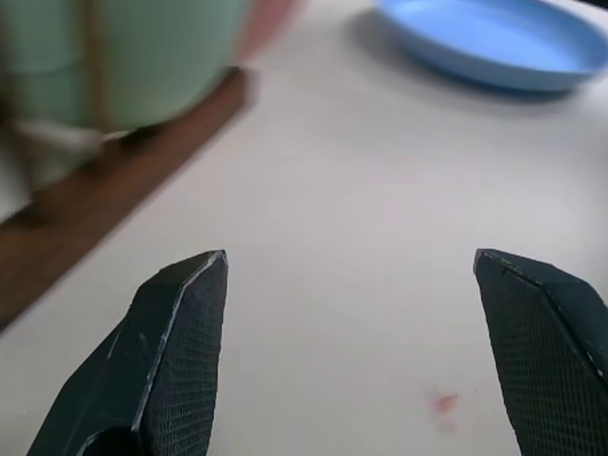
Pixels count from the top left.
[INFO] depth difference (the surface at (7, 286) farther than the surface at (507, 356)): 8.3 centimeters.
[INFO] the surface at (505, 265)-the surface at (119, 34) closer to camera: The surface at (505, 265).
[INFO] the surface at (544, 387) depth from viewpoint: 7.5 centimeters.
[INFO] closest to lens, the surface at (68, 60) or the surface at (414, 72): The surface at (68, 60).
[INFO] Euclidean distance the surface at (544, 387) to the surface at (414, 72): 33.6 centimeters.
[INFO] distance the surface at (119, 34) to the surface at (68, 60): 2.9 centimeters.
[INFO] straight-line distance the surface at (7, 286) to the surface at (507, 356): 15.7 centimeters.
